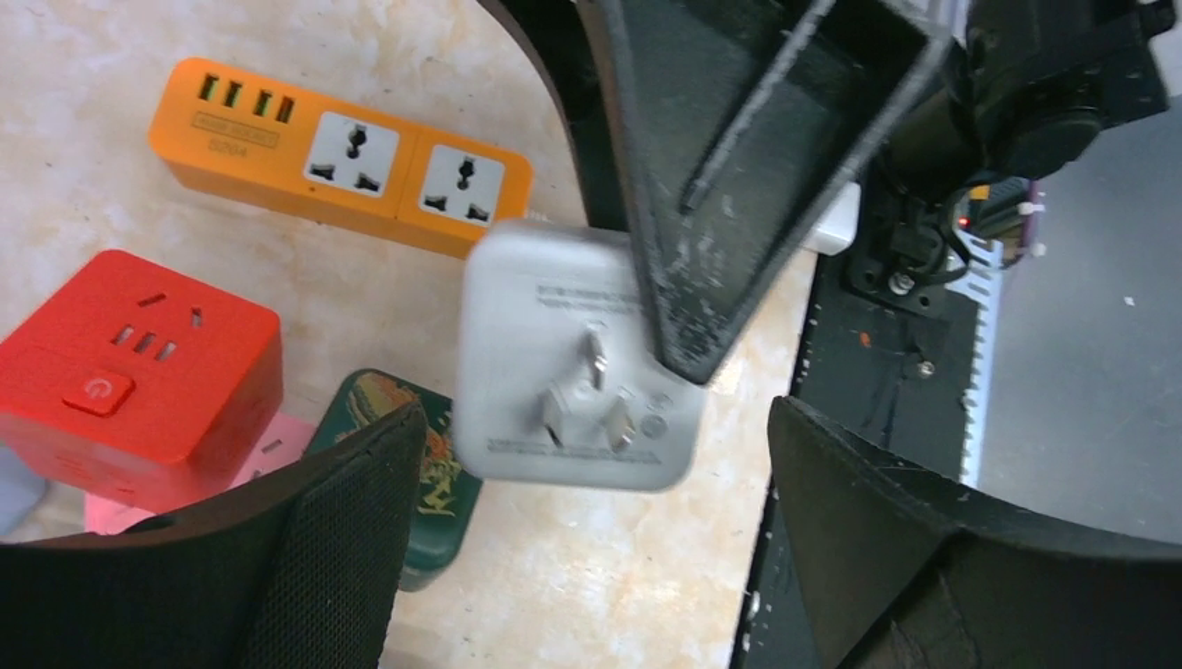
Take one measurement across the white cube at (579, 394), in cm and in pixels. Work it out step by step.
Physical span ≈ 5.7 cm
Opposite edges: (572, 485), (593, 229)
Span in pixels = √((593 − 572)² + (485 − 229)²) = 257 px
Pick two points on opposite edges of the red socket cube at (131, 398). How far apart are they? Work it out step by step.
Physical span ≈ 7.9 cm
Opposite edges: (94, 495), (180, 274)
Span in pixels = √((180 − 94)² + (495 − 274)²) = 237 px
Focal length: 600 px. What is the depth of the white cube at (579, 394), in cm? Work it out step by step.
Distance = focal length × physical span ÷ span in pixels = 600 × 5.7 ÷ 257 = 13.3 cm
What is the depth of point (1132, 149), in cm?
45.9
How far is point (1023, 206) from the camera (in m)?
0.411
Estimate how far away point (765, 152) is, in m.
0.122
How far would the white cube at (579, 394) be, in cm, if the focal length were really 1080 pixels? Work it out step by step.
Distance = focal length × physical span ÷ span in pixels = 1080 × 5.7 ÷ 257 = 24.0 cm
